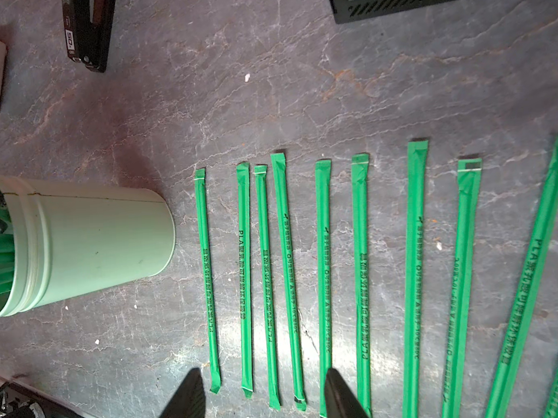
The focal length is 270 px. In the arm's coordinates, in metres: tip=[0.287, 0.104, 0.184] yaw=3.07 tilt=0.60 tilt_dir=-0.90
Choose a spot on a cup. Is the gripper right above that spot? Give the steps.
Cup: at (101, 242)
Going straight down, the gripper lands at: (345, 285)
Offset right in the picture ~ -0.201 m
Offset up in the picture ~ 0.037 m
Picture right, in the arm's axes = (cos(yaw), sin(yaw)) = (cos(3.07), sin(3.07)) = (-0.997, 0.072)
Picture up, in the arm's axes = (-sin(yaw), cos(yaw)) = (-0.072, -0.997)
Move = offset right * picture right + offset up * picture up = -0.201 * (-0.997, 0.072) + 0.037 * (-0.072, -0.997) = (0.198, -0.051) m
New position = tip + move = (0.287, 0.104) + (0.198, -0.051) = (0.485, 0.053) m
Distance to move = sqrt(0.198**2 + (-0.051)**2) = 0.204 m
Lined up (within 0.02 m)? 0.204 >= 0.02, so no
